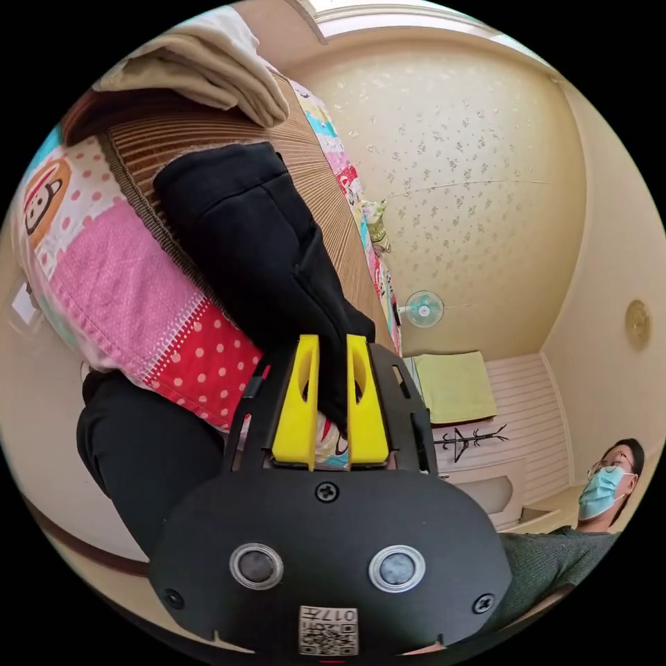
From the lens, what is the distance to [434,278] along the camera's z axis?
6.421 feet

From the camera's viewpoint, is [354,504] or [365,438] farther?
[365,438]

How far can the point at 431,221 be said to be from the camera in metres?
1.510

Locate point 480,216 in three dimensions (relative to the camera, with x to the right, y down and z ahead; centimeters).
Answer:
(137.7, -116.9, 132.7)

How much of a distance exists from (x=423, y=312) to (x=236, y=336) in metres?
2.029

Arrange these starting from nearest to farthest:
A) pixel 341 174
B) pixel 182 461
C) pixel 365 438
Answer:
1. pixel 365 438
2. pixel 182 461
3. pixel 341 174

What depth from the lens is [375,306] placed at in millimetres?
1080

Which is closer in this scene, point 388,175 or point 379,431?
point 379,431

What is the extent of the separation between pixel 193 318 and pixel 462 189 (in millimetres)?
2095

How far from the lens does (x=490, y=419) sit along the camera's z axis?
2.219 metres

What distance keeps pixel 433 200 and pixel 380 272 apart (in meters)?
0.877

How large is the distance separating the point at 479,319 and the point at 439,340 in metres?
0.650

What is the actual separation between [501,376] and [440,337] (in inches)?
54.60

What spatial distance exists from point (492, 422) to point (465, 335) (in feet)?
4.494

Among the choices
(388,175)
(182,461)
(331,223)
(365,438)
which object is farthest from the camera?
(388,175)

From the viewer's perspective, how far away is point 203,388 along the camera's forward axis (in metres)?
0.172

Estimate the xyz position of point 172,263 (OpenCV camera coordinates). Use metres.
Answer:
(-0.153, -0.071, 0.139)

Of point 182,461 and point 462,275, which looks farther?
point 462,275

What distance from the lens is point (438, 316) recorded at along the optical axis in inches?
73.93

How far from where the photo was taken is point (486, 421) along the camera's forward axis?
222.8 cm

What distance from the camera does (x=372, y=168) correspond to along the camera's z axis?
125.6 cm

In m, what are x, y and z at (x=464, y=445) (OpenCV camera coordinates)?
(1.794, 1.453, 2.150)

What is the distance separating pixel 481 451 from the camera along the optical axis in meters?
2.004
